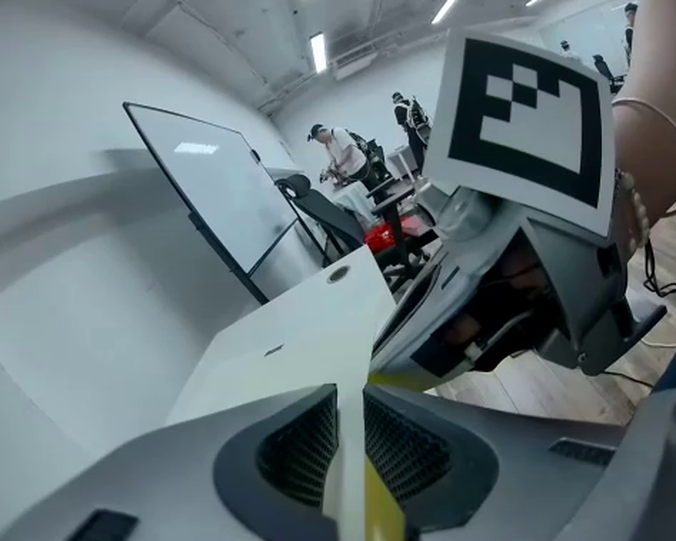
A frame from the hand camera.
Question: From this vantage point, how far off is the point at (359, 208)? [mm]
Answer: 2262 millimetres

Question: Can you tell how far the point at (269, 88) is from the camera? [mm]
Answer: 3257 millimetres

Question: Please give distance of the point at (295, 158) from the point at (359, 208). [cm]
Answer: 287 centimetres

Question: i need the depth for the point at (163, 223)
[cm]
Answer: 86 centimetres

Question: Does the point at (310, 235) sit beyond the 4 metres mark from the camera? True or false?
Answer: false

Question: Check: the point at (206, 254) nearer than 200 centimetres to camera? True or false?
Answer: true

